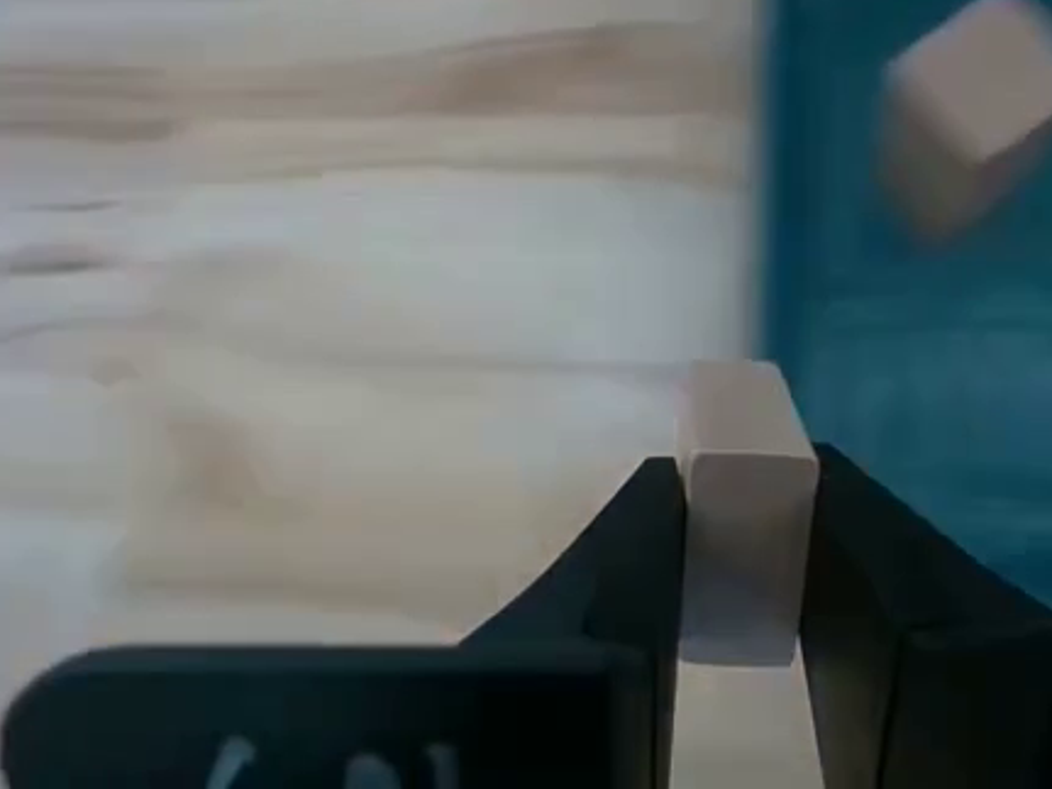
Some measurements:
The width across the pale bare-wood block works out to 14 mm.
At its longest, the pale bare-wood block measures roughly 42 mm.
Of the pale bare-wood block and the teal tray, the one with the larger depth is the teal tray.
